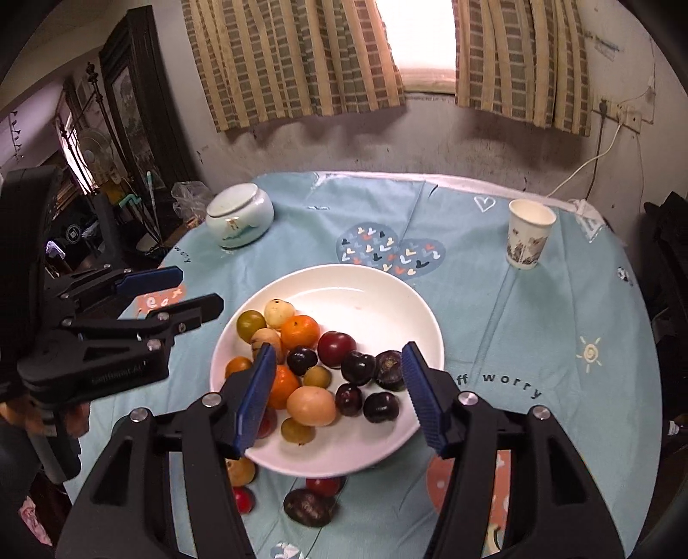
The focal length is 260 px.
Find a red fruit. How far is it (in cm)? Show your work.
Pixel: (335, 344)
Edge pixels: (321, 361), (346, 334)
Size in the image = √((346 − 321)² + (361 − 334)²) = 37 px
Actual size ≈ 3.8 cm
Depth = focal length × actual size / size in the image = 260 × 3.8 / 37 = 26.7 cm
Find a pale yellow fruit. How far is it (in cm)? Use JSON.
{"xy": [278, 311], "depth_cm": 30.1}
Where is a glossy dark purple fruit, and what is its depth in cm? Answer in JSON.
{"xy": [357, 365], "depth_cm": 22.9}
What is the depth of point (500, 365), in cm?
23.7
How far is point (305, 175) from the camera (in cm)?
61.6
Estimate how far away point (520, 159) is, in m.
0.722
